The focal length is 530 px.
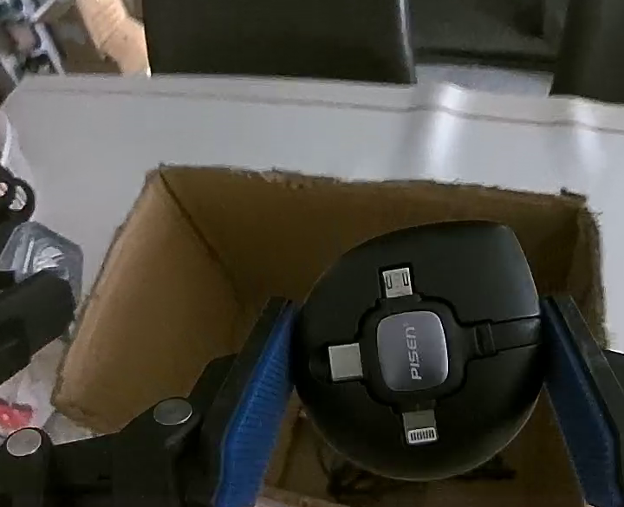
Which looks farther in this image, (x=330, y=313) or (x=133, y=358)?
(x=133, y=358)

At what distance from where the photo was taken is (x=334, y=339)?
0.109 m

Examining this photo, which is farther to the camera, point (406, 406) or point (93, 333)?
point (93, 333)

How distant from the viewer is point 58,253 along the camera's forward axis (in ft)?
0.485

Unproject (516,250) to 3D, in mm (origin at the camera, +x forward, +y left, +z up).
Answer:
(107, -43, 0)

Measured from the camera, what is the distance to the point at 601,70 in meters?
0.546

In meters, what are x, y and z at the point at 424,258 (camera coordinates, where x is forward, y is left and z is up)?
(0.108, -0.023, -0.001)

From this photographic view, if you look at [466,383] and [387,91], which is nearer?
[466,383]

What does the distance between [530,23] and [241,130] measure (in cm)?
132.7

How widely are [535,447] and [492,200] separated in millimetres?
156

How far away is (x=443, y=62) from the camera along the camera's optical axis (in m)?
1.595

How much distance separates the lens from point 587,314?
7.88 inches

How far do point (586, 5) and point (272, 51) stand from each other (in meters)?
0.376

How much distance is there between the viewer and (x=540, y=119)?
433 millimetres

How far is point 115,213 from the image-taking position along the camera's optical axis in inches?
20.00

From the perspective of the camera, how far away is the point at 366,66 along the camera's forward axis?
537mm

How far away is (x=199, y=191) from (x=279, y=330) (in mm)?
194
